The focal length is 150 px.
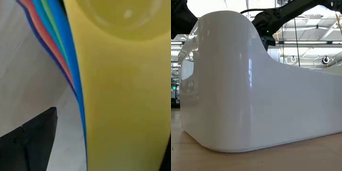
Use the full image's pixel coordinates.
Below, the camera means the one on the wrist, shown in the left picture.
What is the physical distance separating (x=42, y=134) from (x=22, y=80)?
0.201 feet

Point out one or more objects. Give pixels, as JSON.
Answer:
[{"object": "yellow handle", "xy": [129, 90]}]

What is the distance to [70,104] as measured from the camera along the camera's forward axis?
127 millimetres

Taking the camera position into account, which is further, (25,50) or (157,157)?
(25,50)

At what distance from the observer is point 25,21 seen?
4.57 inches

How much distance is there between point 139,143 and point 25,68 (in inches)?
3.74

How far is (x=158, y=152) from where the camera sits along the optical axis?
2.90 inches

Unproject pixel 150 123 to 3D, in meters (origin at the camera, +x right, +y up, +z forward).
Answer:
(0.028, -0.016, 0.067)

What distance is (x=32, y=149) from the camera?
0.063m

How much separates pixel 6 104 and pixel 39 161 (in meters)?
0.067

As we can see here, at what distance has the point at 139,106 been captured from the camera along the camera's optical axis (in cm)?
6.5

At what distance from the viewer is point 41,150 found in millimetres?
73

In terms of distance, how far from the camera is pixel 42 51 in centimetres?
12.0

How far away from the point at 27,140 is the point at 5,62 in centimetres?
8.0

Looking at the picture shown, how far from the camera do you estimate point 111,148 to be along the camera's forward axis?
7.2 centimetres

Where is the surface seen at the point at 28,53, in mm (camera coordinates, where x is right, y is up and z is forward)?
(-45, 25, 119)

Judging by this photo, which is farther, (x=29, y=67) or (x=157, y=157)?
(x=29, y=67)
